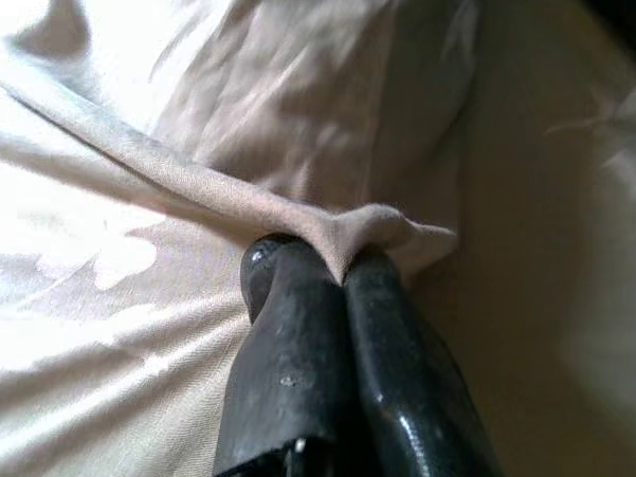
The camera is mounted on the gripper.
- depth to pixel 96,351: 10.7 centimetres.
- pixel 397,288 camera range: 6.7 centimetres.
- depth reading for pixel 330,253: 7.9 centimetres.
